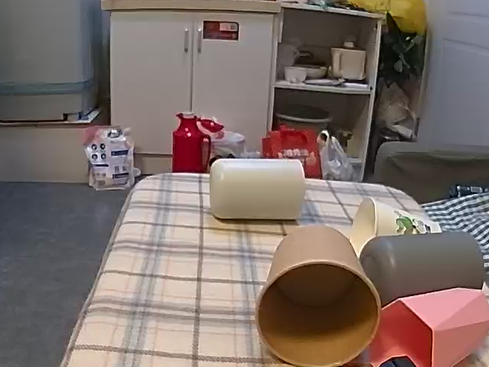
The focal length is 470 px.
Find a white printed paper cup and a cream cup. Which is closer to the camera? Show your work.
White printed paper cup: at (388, 221), depth ≈ 40.7 cm
Cream cup: at (257, 188), depth ≈ 50.5 cm
Compare the depths: 40.7 < 50.5
Answer: white printed paper cup
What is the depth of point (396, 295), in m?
0.340
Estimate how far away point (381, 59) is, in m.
1.965
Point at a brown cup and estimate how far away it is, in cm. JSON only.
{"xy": [317, 298], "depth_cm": 35.5}
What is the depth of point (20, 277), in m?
1.333
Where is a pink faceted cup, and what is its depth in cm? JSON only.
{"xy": [432, 325], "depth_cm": 26.4}
